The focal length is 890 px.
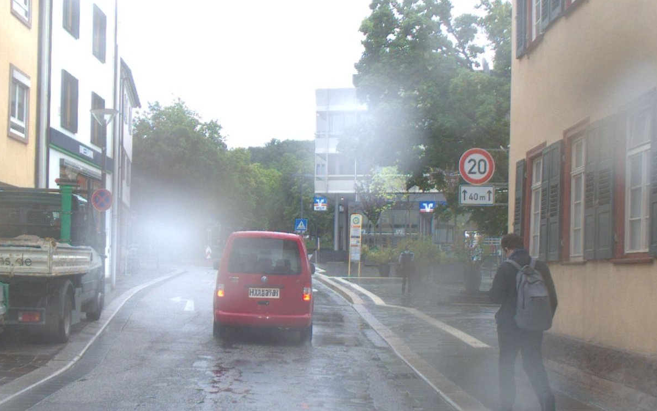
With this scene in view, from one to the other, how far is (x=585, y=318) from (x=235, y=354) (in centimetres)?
515

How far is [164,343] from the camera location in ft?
46.6

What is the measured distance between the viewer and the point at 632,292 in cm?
924

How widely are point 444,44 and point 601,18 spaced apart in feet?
34.2

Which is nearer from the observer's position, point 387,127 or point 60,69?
point 387,127

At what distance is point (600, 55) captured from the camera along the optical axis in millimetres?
10567

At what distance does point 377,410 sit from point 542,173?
23.9 ft

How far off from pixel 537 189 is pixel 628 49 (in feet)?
18.3

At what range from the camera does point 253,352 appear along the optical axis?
1397cm

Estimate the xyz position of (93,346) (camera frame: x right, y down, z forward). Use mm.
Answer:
(-3547, 2024, 13100)

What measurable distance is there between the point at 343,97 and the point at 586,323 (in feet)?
222

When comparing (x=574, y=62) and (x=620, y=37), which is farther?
(x=574, y=62)

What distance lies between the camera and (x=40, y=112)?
2695 cm

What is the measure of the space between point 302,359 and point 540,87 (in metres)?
5.40

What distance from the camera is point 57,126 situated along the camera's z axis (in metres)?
28.1

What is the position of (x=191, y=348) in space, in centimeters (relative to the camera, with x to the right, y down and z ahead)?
(-211, 210, 1352)

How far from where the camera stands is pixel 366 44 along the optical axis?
72.1ft

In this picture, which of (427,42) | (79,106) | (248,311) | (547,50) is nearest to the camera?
(547,50)

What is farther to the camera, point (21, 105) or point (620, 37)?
point (21, 105)

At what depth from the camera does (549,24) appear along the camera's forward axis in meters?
12.5

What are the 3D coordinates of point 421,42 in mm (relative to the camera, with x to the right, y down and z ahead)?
(2069, -3462, 20059)

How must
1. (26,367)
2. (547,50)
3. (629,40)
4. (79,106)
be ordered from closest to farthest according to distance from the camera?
(629,40) → (26,367) → (547,50) → (79,106)

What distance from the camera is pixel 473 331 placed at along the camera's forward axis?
27.0m
